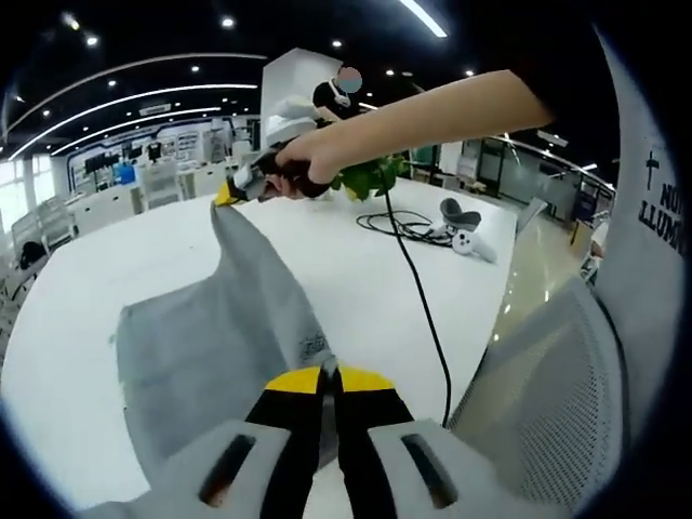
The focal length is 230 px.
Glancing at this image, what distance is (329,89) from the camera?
4.388 feet

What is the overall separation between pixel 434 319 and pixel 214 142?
3676 millimetres

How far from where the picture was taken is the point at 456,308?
35.9 cm

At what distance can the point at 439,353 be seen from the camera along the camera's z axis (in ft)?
0.90

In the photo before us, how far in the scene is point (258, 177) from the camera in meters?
0.27

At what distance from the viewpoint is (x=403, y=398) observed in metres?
0.22

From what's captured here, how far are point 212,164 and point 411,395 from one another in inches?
115.75

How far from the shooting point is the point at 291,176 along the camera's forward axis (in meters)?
0.27

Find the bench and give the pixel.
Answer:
[97, 270]

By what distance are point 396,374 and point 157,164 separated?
3.04m

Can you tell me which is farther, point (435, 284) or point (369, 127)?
point (435, 284)

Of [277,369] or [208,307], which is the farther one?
[208,307]

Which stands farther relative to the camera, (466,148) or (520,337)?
(466,148)

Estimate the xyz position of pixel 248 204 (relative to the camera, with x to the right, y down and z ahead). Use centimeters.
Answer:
(-34.7, -22.3, 81.2)

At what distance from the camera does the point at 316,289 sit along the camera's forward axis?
15.22 inches

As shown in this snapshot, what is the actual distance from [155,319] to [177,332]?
0.06 meters

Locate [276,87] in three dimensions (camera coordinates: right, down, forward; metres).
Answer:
(-1.025, -2.888, 2.846)

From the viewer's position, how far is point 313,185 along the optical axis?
0.865ft
